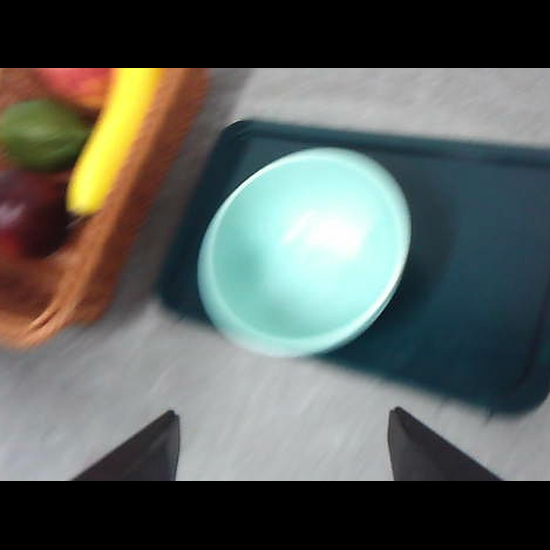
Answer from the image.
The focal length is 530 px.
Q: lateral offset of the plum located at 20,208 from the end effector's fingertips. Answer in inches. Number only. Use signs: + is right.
-7.6
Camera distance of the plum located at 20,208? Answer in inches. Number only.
15.5
